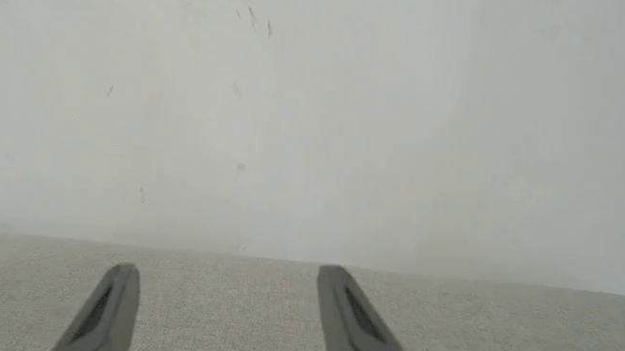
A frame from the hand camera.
camera distance pixel (x=223, y=205) minus pixel (x=343, y=9): 75 millimetres
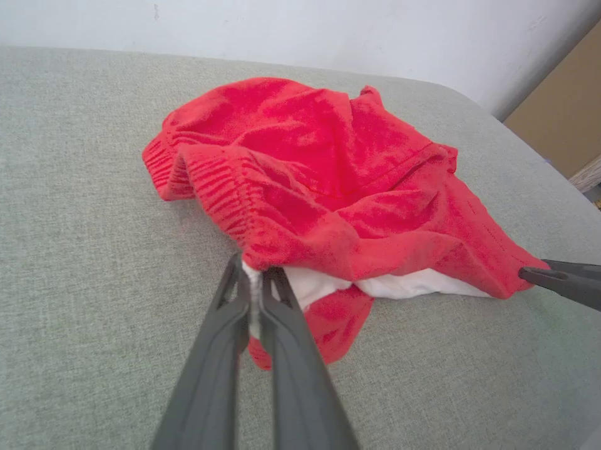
camera distance pixel (x=102, y=85) minus pixel (x=165, y=224): 73 millimetres
